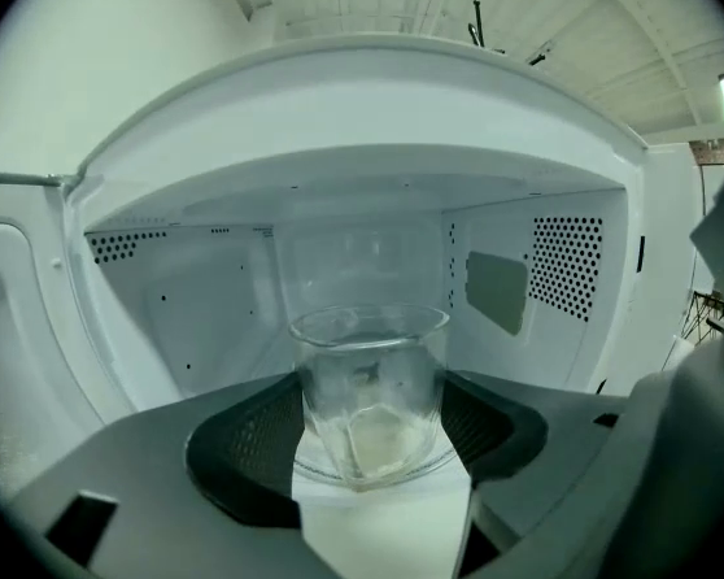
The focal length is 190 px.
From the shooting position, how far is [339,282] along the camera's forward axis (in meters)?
0.327

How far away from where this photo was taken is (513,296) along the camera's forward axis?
0.161m

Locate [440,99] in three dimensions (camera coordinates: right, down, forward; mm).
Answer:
(21, -53, 38)

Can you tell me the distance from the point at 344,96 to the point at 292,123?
1.6 centimetres

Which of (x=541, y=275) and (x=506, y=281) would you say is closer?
(x=541, y=275)

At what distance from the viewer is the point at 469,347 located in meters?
0.254

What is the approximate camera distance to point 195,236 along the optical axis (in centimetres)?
14.5

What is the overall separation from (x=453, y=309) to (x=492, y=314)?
101 mm

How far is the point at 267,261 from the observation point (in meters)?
0.295

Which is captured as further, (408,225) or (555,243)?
(408,225)

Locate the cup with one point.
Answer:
[371, 394]

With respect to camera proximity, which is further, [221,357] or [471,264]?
[471,264]

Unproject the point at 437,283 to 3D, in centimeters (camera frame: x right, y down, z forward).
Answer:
(13.2, -0.9, 32.5)

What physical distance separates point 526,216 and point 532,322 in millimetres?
95

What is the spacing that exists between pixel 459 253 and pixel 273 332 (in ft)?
1.001

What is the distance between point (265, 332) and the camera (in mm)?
274

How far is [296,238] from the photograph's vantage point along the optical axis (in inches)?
12.07

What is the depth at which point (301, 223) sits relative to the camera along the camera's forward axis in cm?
29.8
